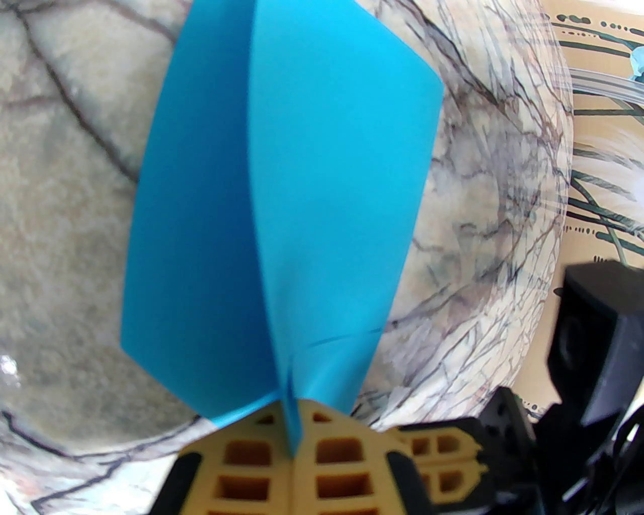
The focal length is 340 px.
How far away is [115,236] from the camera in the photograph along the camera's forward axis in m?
0.065

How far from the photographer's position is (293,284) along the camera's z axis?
0.087 m

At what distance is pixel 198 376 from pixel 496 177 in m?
0.189

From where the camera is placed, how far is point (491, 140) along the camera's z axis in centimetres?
15.7

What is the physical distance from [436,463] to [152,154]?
0.448ft

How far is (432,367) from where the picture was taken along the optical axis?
0.594 feet

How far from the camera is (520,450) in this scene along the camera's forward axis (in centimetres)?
9.2

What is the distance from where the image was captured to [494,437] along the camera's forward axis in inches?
4.04

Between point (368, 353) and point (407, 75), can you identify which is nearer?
point (407, 75)

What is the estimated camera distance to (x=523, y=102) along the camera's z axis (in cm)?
18.7

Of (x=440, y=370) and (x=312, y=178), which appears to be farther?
(x=440, y=370)

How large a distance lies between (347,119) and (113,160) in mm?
61

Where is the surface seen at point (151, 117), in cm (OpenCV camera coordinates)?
(-2.9, -2.7, 6.2)

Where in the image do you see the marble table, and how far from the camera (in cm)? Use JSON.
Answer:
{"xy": [60, 201], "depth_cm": 5.5}

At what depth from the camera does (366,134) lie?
0.093 m

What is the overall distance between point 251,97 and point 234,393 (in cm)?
7.5

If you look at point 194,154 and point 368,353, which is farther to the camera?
point 368,353

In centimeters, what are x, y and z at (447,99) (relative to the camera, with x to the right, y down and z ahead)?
(6.7, -6.4, 12.2)
